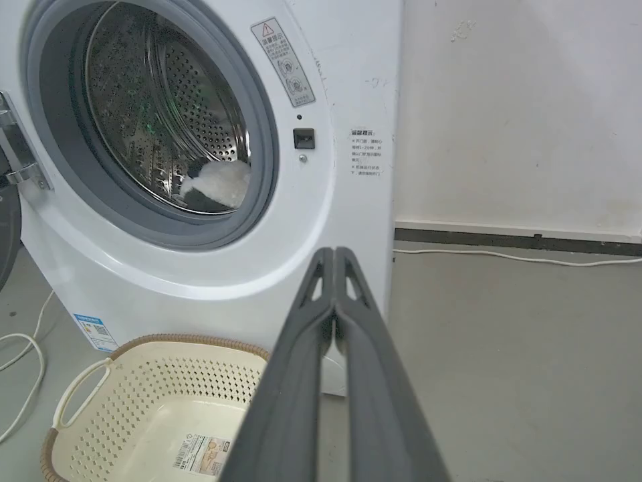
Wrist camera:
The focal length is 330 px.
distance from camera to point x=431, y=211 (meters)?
roughly 0.928 m
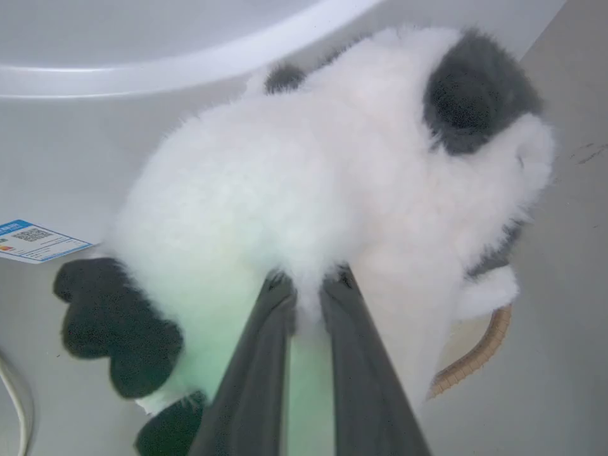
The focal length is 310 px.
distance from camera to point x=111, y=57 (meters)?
roughly 0.187 m
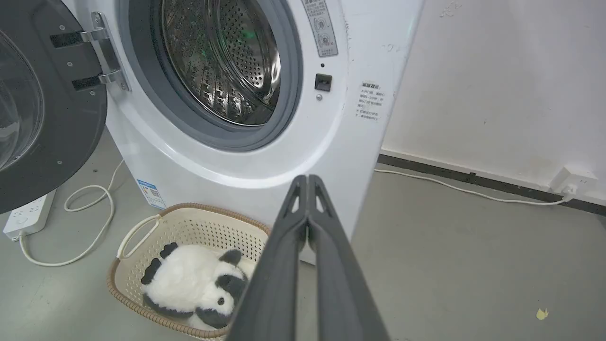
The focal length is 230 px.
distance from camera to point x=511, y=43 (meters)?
roughly 0.604 m
